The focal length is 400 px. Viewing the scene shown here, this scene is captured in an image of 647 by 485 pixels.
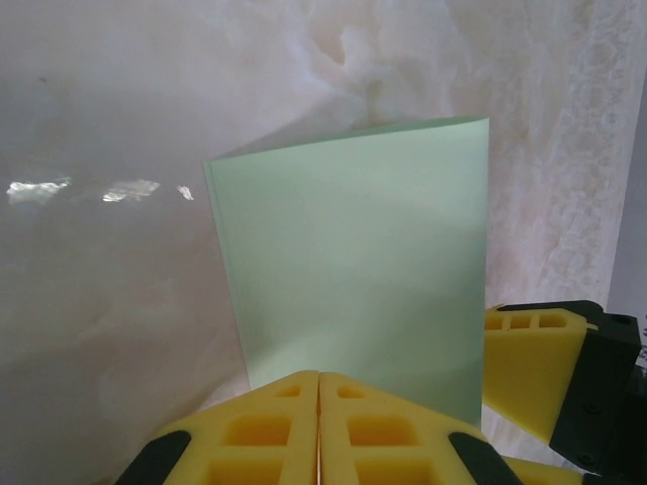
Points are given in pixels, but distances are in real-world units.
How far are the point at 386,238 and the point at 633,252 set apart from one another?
0.587 metres

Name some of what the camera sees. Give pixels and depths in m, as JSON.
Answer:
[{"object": "green paper", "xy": [354, 273], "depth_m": 0.103}]

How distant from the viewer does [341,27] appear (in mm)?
105

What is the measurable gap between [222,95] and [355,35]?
0.156 ft

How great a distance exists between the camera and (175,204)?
0.263ft

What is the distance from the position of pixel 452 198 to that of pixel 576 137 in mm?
248

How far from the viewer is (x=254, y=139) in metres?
0.091

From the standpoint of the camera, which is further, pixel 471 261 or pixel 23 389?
pixel 471 261

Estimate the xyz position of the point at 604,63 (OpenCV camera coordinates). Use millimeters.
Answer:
(228, -145, 312)

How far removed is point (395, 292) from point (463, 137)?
0.045 metres

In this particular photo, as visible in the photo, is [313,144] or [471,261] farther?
[471,261]

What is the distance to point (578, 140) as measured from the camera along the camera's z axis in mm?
295

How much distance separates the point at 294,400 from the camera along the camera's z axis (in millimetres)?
75

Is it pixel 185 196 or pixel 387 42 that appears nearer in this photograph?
pixel 185 196

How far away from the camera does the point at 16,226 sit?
6.2 cm

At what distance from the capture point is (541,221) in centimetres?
25.7

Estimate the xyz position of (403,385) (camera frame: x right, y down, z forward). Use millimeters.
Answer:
(26, 41, 117)

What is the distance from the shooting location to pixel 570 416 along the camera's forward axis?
0.145 m
